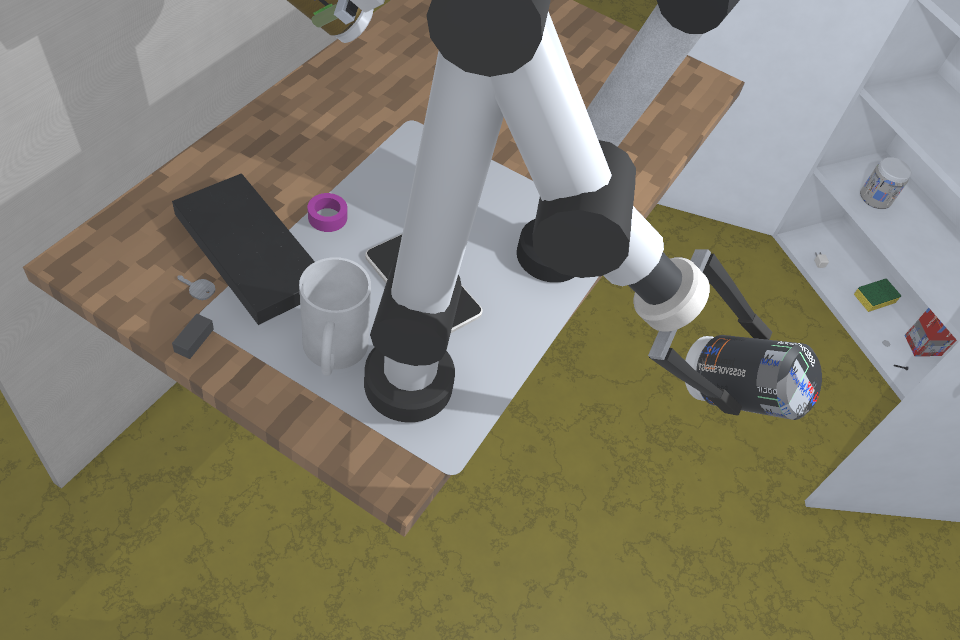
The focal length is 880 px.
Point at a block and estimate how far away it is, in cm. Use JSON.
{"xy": [193, 336], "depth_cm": 95.7}
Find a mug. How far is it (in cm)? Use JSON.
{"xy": [335, 326], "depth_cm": 91.3}
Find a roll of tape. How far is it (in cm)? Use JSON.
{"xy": [323, 220], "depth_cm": 108.1}
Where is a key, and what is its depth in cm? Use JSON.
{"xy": [199, 288], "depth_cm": 101.6}
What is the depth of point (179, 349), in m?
0.95
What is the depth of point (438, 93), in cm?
63.2
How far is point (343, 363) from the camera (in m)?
0.97
